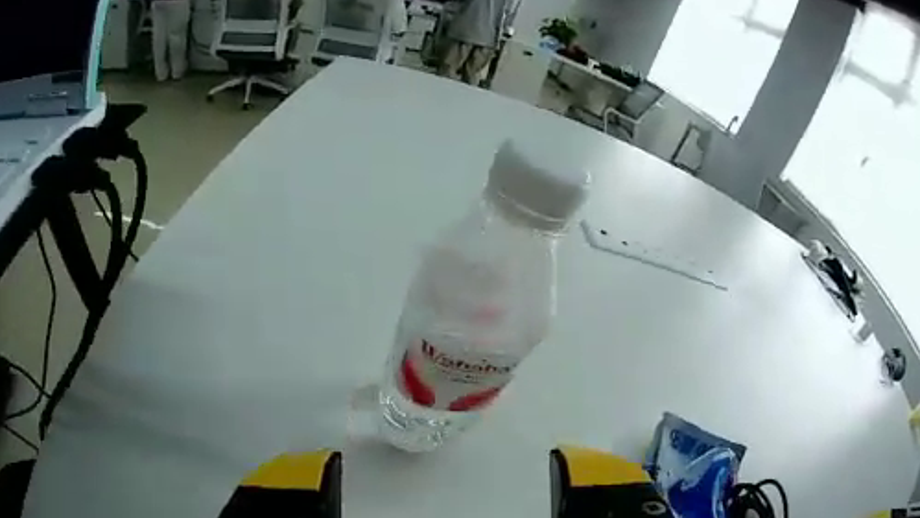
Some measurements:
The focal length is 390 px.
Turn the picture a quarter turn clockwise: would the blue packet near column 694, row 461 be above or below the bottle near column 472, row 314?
below
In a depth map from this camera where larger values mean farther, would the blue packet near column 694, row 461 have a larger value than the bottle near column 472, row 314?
yes
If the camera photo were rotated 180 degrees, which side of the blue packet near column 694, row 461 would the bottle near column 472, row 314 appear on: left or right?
right
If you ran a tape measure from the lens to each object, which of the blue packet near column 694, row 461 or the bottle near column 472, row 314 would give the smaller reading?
the bottle
